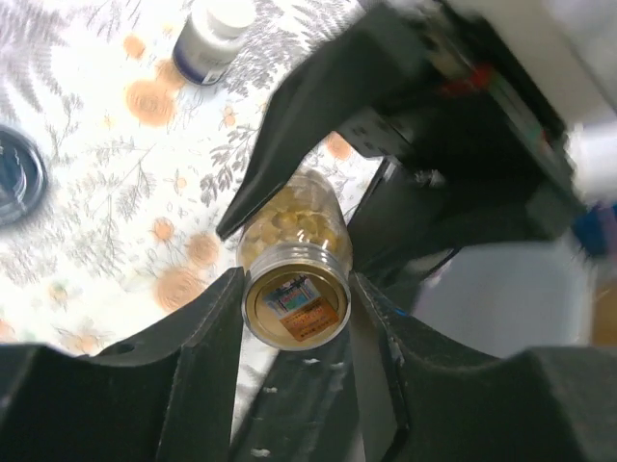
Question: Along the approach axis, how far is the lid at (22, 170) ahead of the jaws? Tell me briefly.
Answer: Still 12.2 cm.

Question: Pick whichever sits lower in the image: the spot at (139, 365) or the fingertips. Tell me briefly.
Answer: In the image, the spot at (139, 365) appears lower than the fingertips.

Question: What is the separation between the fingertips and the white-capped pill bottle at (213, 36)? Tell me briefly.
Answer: approx 25.6 cm

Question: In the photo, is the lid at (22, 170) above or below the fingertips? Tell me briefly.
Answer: In the photo, the lid at (22, 170) is above the fingertips.

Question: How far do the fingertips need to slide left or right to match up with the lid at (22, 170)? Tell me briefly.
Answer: 19.7 cm left.

